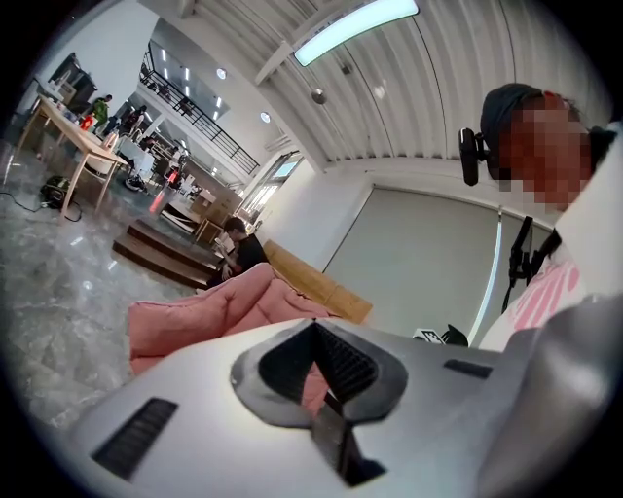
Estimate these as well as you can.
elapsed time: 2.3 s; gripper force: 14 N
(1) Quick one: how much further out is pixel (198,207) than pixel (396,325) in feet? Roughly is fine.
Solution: Along the depth axis, pixel (198,207) lies beyond pixel (396,325) by 5 ft.
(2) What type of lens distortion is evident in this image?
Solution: Strong fisheye distortion
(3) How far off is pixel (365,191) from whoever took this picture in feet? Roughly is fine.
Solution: From the lens, pixel (365,191) is about 7 ft away.
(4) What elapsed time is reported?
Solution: The reported elapsed time is 2.3 s.
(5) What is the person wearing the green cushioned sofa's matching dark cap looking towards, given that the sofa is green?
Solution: The sofa is not green; the soft, cushioned piece of furniture is pink.
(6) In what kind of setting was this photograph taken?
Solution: It was taken in a spacious indoor area with a shiny grey floor and an upper level bordered by a railing.
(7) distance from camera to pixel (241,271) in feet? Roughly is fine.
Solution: Pixel (241,271) is at a depth of 4 ft.
